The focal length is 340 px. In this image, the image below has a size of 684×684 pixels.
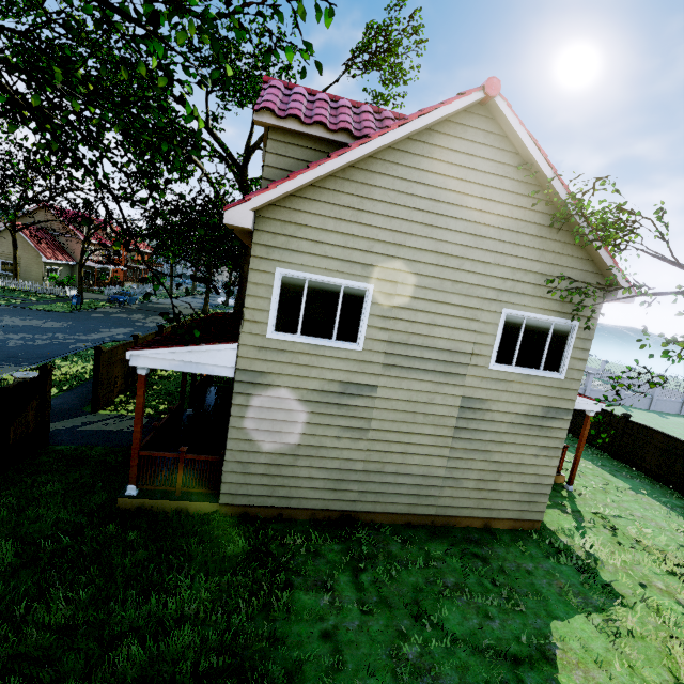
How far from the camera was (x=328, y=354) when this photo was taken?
7.15 meters

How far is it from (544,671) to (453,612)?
1408mm

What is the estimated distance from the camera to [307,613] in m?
5.42

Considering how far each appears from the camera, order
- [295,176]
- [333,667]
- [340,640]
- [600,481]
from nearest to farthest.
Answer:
[333,667] < [340,640] < [295,176] < [600,481]

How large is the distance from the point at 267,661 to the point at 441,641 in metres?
2.75

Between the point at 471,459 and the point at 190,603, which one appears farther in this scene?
the point at 471,459

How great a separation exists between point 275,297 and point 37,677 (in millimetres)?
6077

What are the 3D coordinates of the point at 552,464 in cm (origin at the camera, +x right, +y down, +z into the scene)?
(524, 305, 853)

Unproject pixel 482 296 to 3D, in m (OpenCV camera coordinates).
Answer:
(3.07, -0.99, 7.48)

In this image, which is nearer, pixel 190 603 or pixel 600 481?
pixel 190 603

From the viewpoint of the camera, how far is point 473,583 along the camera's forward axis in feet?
22.1

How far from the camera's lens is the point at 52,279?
35.4 metres

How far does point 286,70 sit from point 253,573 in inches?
783

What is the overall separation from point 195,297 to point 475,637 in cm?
6422

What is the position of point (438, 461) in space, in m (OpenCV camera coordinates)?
(2.27, 2.79, 8.02)

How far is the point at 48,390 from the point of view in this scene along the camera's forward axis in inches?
345

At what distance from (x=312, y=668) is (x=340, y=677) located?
15.6 inches

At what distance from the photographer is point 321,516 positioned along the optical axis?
7.80 meters

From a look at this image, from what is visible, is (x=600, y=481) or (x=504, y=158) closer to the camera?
(x=504, y=158)

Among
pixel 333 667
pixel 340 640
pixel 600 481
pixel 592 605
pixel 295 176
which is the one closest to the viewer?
pixel 333 667

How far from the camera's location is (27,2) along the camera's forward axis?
9203mm

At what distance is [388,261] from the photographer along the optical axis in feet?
23.1

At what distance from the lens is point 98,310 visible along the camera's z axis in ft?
104
